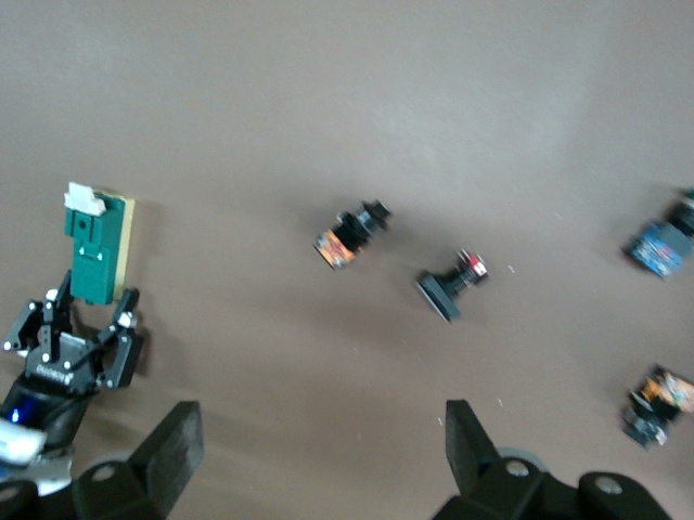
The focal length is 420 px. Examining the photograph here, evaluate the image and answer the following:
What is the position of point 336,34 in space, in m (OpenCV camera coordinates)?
(-0.012, -0.216, 0.396)

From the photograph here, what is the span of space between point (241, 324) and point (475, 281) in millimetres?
258

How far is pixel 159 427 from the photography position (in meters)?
0.128

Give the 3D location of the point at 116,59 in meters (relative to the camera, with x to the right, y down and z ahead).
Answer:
(-0.242, -0.211, 0.432)

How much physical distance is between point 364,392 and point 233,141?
0.305 meters

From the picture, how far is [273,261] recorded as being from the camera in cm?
45.1

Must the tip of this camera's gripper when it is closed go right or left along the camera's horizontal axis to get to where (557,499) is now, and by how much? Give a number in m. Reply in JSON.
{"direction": "right", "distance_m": 0.060}

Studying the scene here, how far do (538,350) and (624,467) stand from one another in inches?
6.28

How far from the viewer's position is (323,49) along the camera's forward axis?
0.401 meters

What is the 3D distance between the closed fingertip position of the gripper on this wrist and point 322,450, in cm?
36.4

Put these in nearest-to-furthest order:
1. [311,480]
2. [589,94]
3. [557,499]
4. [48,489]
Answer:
[557,499] < [589,94] < [48,489] < [311,480]

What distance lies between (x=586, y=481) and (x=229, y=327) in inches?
16.73

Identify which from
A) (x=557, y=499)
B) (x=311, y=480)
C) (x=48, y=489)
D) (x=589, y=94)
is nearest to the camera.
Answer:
(x=557, y=499)

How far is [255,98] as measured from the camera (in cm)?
41.9

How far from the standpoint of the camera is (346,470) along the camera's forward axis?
49.1 centimetres

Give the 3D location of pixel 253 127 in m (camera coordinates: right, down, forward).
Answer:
(-0.098, -0.137, 0.425)

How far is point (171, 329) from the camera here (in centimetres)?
48.8

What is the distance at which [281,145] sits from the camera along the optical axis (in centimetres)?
42.5

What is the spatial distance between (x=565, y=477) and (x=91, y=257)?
565 millimetres

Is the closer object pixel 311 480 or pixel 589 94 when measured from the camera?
pixel 589 94

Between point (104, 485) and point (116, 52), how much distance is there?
0.465 meters

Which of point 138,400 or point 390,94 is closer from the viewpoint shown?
point 390,94

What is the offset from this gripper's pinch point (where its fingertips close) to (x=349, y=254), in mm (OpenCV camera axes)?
(11, -67, 250)

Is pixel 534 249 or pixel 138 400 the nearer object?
pixel 534 249

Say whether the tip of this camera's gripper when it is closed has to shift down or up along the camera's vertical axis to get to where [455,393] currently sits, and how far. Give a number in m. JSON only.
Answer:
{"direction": "down", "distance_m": 0.083}

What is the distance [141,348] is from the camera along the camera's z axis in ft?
1.608

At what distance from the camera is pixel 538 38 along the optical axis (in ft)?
1.221
